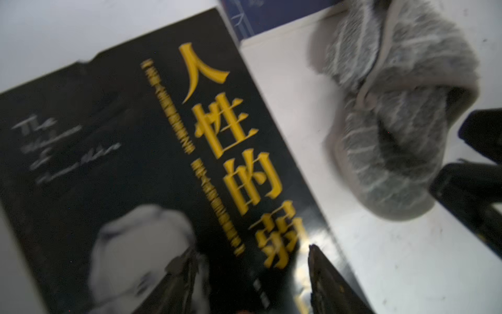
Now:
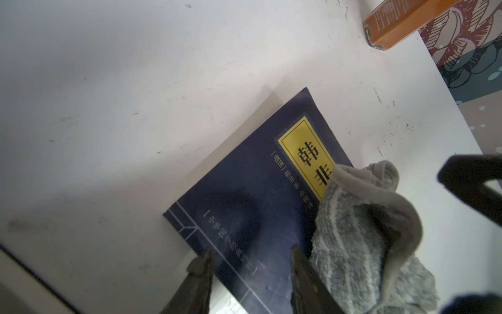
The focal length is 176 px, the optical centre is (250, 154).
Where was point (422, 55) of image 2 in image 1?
out of view
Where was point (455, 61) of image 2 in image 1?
out of view
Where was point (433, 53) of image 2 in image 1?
out of view
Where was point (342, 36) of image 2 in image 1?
out of view
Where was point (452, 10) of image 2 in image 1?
out of view
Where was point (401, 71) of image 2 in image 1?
out of view
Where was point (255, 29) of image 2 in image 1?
out of view
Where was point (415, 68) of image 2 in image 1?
out of view
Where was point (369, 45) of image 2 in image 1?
out of view
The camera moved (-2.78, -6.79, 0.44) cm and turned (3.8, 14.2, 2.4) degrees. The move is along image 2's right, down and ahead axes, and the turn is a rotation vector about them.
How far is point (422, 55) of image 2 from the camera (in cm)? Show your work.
Match in image 1: out of view, so can't triangulate
Depth ≈ 31.9 cm
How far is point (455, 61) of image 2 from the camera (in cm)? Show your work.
Match in image 1: out of view, so can't triangulate
Depth ≈ 36.9 cm
